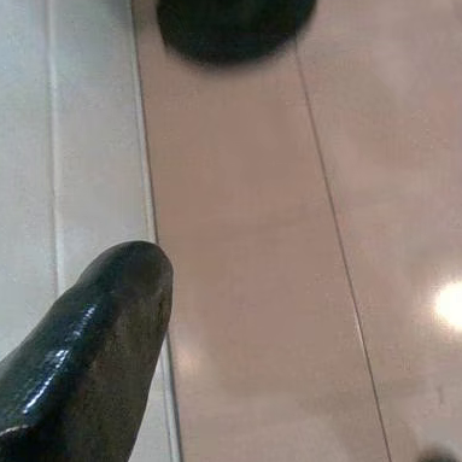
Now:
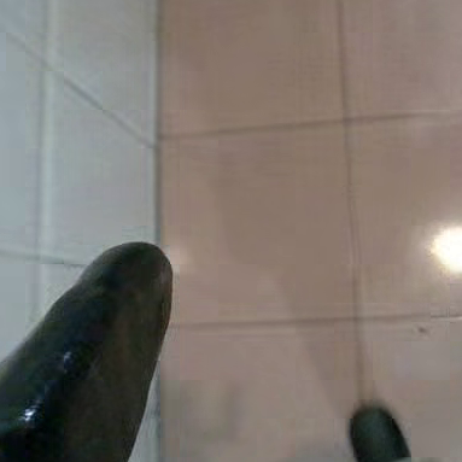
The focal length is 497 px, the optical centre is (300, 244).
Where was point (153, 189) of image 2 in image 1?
hidden
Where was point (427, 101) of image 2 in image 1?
[403, 178]
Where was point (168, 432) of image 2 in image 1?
out of view
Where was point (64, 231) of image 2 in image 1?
hidden
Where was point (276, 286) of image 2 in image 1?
[287, 369]
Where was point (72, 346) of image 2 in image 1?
on the gripper
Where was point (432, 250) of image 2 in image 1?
[431, 313]
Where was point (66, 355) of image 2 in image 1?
on the gripper
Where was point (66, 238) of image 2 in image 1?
hidden
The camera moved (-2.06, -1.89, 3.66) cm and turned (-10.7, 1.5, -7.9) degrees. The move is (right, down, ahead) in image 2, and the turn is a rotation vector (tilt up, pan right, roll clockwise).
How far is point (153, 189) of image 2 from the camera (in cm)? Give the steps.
In image 1: hidden, so can't triangulate
Estimated depth ≈ 68.2 cm
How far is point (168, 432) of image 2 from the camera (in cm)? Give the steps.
In image 1: out of view, so can't triangulate
Estimated depth ≈ 69.2 cm
